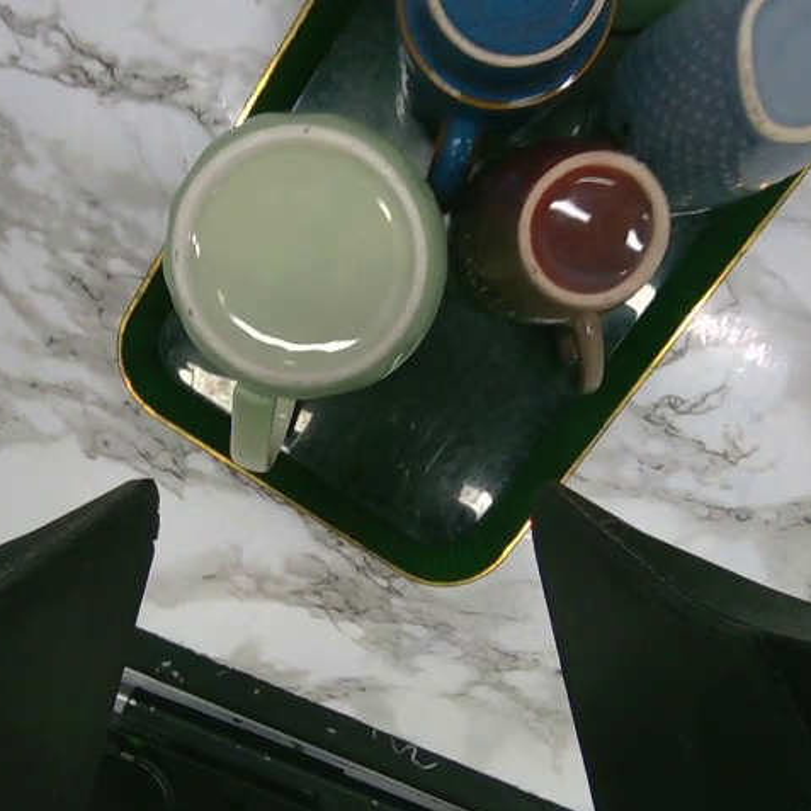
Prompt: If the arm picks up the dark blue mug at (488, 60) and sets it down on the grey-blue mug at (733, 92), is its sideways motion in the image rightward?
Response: yes

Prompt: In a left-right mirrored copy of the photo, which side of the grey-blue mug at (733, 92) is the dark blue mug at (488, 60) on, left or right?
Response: right

